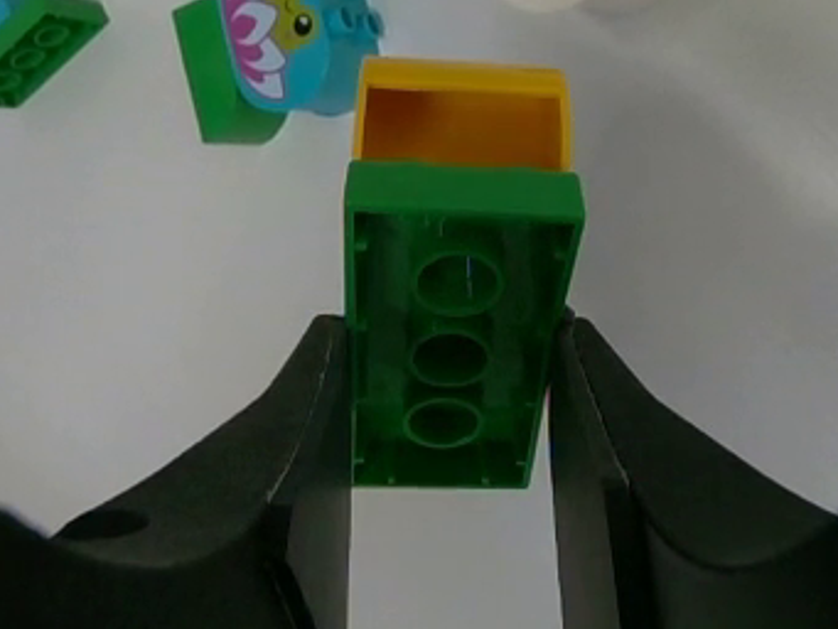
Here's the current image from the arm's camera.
[request] Width of the green lego at column 460, row 254 please.
[reply] Roughly 2.9 cm
[request] Report the depth value at the cyan-blue lego at column 301, row 25.
[reply] Roughly 30.6 cm
[request] How far apart are the cyan-blue lego at column 301, row 25 and the green lego at column 460, row 254 in real space, point to point?
[reply] Roughly 19.5 cm
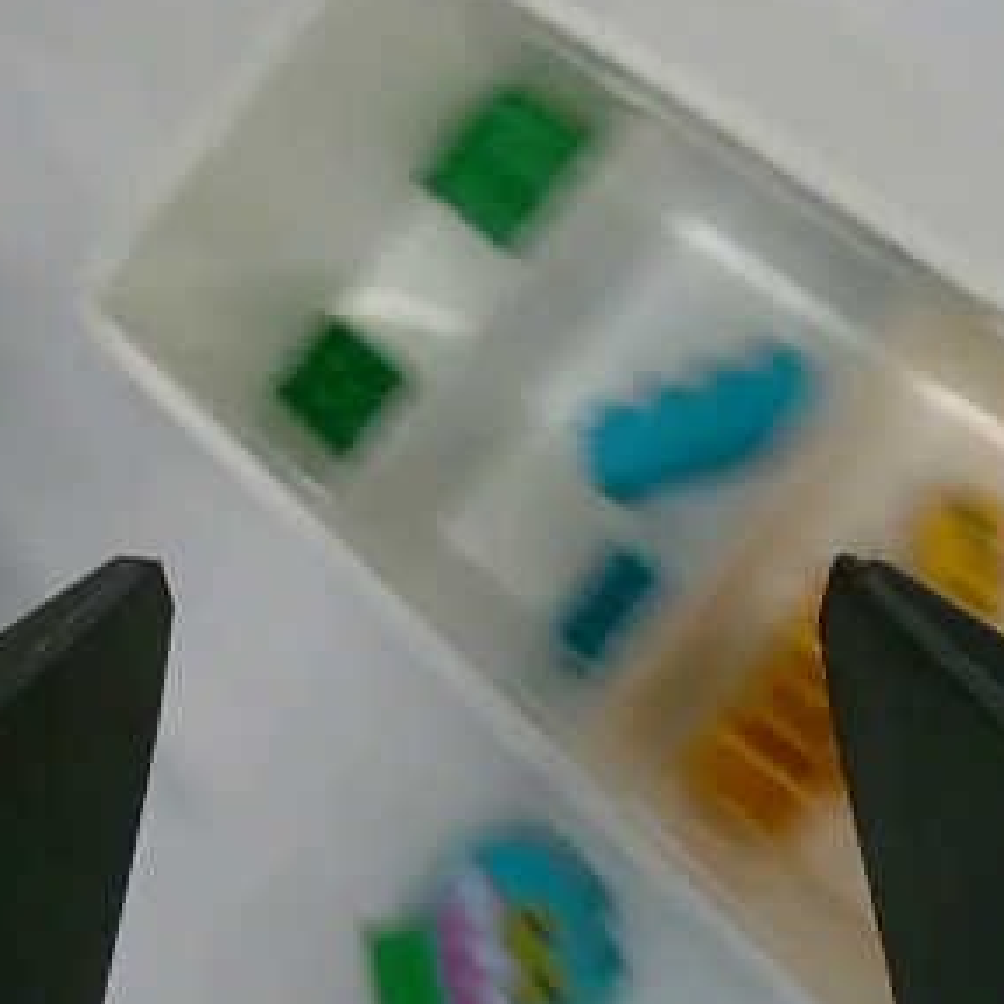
[request] Width of the cyan-blue lego at column 708, row 425 please.
[reply] Roughly 2.6 cm
[request] Report the depth value at the cyan-blue lego at column 708, row 425.
[reply] Roughly 35.8 cm
[request] How far apart are the cyan-blue lego at column 708, row 425 and the green brick at column 341, row 379 in real space, point to point?
[reply] Roughly 11.7 cm
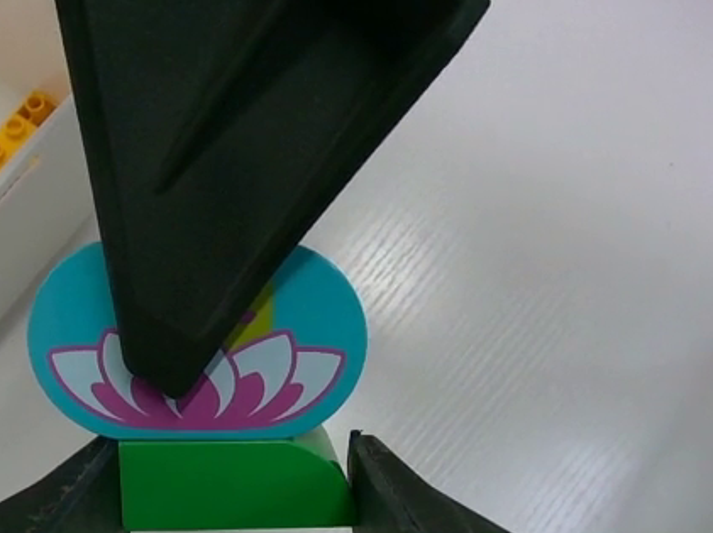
[request] Report the depth value at the green lego at column 182, row 484.
[reply] Roughly 12.9 cm
